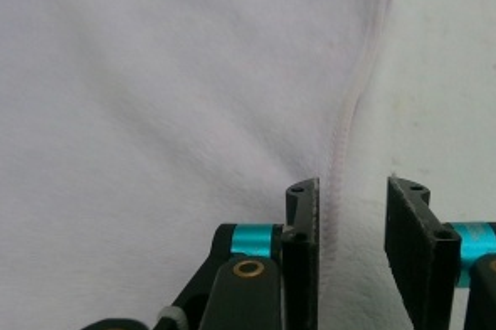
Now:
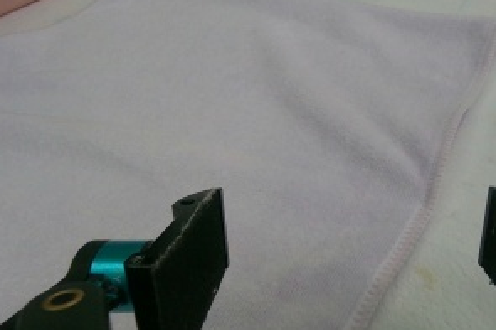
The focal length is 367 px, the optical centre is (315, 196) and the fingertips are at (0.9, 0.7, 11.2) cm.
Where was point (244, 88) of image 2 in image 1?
[50, 92]
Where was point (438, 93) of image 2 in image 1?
[322, 73]
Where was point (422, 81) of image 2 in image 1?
[300, 56]
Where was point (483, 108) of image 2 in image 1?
[379, 85]
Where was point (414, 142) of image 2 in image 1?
[297, 157]
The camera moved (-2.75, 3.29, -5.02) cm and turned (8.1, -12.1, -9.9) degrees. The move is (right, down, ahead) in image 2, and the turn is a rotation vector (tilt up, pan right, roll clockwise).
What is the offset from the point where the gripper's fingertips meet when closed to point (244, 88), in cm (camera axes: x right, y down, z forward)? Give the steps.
Match in image 1: (50, 92)
Lens distortion: small
Without the rotation = (50, 92) rotated by (-8.1, 12.1, 9.9) degrees = (174, 123)
Shift in x = 174 - 244 = -70 px
Pixels from centre = 174 - 315 = -141 px
Depth = (focal length · move right - pixels from centre · move ahead) / shift = (367 · (-2.75) - (-141) · (-5.02)) / (-70) = (-1009.25 - 707.82) / (-70) = -1717.07 / (-70) = 24.5 cm
Right of the camera = (x - centre x) · depth / focal length = (244 - 315) · 24.5 / 367 = -4.7 cm
Down from the camera = (y - centre y) · depth / focal length = (88 - 196) · 24.5 / 367 = -7.2 cm
From the fingertips = (right, down, depth) - fingertips = (-4.7, -7.2, 24.5) - (0.9, 0.7, 11.2) = (-5.6, -7.9, 13.3) cm
If I closed now, would that point be between the fingertips? no
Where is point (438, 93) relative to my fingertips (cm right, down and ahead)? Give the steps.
Match in image 1: (322, 73)
Lens distortion: small
Without the rotation = (322, 73) rotated by (-8.1, 12.1, 9.9) degrees = (416, 135)
Shift in y = 135 - 93 = 42 px
Pixels from centre = 135 - 196 = -61 px
Depth = (focal length · move down - pixels from centre · move ahead) / shift = (367 · 3.29 - (-61) · (-5.02)) / 42 = (1207.43 - 306.22) / 42 = 901.21 / 42 = 21.5 cm
Right of the camera = (x - centre x) · depth / focal length = (438 - 315) · 21.5 / 367 = 7.2 cm
Down from the camera = (y - centre y) · depth / focal length = (93 - 196) · 21.5 / 367 = -6.0 cm
From the fingertips = (right, down, depth) - fingertips = (7.2, -6.0, 21.5) - (0.9, 0.7, 11.2) = (6.3, -6.7, 10.3) cm
If I closed now, would that point be between the fingertips? no
